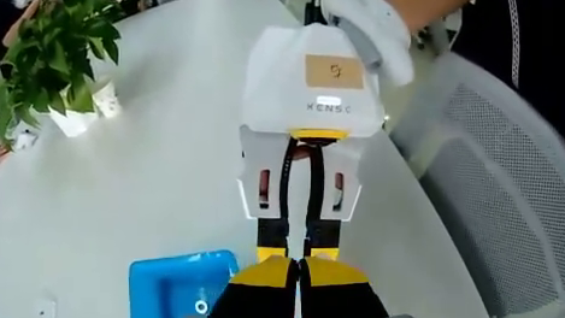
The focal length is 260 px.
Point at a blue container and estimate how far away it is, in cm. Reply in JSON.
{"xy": [169, 289], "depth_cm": 23.0}
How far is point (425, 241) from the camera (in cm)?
25.9
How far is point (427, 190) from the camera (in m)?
0.336
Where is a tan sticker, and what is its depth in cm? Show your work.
Position in the image: (324, 70)
Edges: (306, 70), (362, 73)
Apparent size = √((362 - 306)² + (73 - 70)²) = 56 px
Physical size ≈ 2.5 cm
Distance = focal length · physical size / apparent size = 260 · 2.5 / 56 = 11.6 cm
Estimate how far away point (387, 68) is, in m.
0.116
